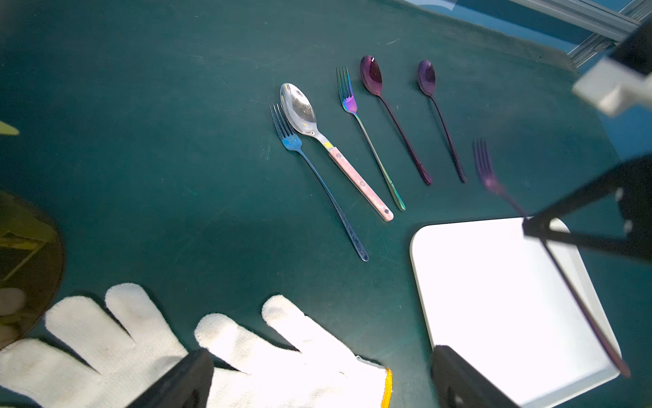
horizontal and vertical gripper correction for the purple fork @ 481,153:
27 cm to the right and 0 cm up
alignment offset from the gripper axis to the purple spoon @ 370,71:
7 cm to the right and 12 cm up
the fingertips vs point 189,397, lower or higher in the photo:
higher
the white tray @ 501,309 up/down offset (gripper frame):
15 cm down
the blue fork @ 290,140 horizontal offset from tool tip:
4 cm to the left
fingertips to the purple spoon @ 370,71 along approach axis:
34 cm
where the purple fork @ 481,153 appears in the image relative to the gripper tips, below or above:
above
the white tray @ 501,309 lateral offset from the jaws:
24 cm to the right
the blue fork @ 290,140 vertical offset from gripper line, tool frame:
4 cm up
